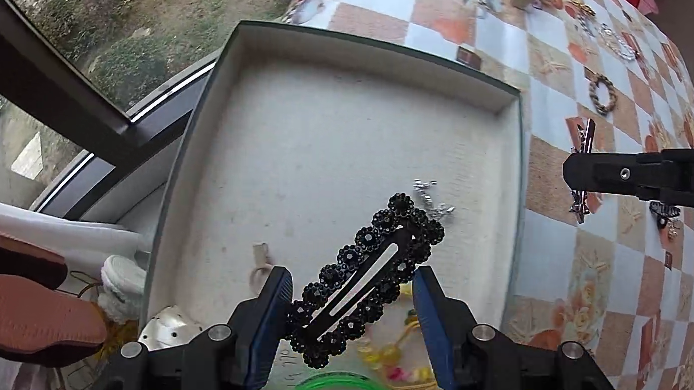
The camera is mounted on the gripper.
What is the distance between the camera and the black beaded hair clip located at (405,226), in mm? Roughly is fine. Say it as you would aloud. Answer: One hundred twenty-seven millimetres.
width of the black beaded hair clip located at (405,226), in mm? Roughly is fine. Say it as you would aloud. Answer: Twenty-seven millimetres.
